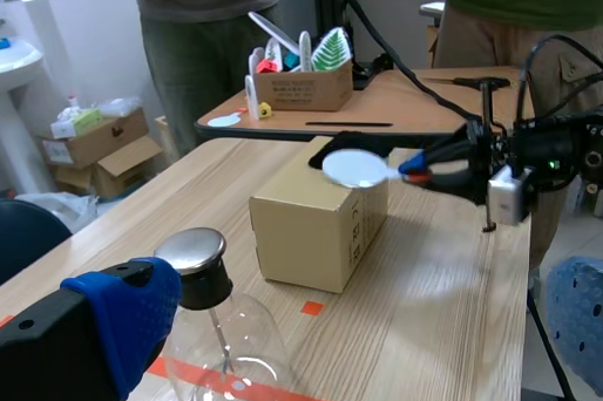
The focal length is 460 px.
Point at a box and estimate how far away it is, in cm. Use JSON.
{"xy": [316, 226], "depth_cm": 45.4}
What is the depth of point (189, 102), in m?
1.292
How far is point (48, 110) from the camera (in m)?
2.166
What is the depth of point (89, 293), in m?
0.084
